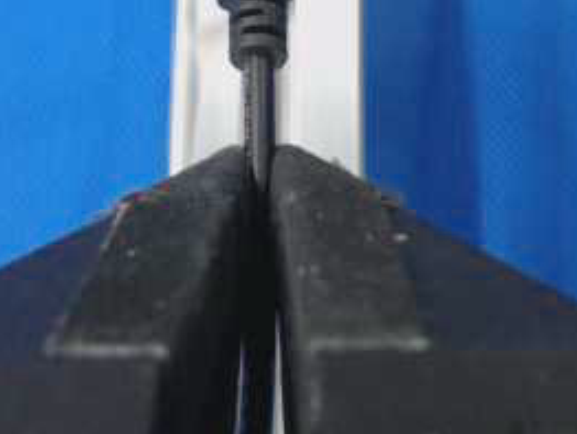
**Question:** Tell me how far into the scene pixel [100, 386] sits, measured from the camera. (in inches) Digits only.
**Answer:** 3.5

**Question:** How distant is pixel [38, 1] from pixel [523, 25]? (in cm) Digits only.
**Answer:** 8.6

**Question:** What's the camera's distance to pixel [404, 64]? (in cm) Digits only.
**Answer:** 24.9

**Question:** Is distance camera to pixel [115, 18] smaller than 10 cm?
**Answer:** no

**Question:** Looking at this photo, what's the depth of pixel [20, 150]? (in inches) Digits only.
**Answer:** 9.4

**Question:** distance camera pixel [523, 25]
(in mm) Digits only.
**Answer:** 254

